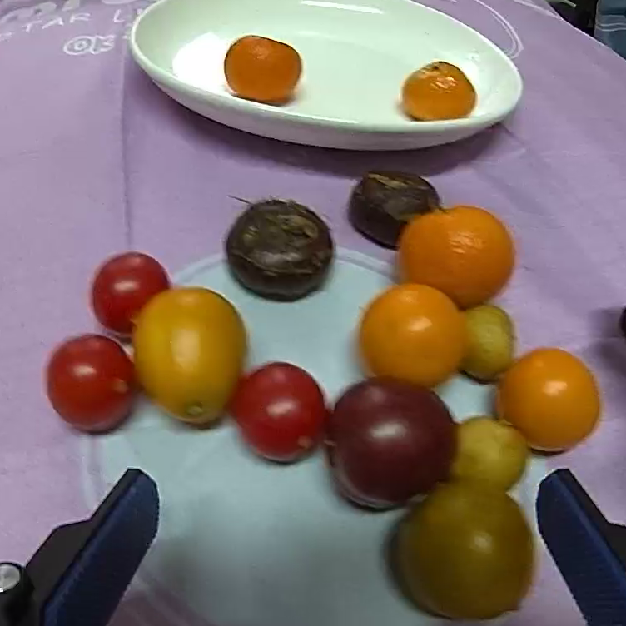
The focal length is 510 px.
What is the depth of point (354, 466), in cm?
13.1
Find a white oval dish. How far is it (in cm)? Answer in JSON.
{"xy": [196, 54], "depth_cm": 29.0}
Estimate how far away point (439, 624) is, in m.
0.131
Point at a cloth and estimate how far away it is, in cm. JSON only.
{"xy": [262, 587], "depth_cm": 13.1}
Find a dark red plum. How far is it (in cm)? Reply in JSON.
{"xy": [391, 441], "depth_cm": 13.1}
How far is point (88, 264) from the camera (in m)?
0.186
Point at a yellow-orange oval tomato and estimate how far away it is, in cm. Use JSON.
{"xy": [189, 354], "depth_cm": 14.1}
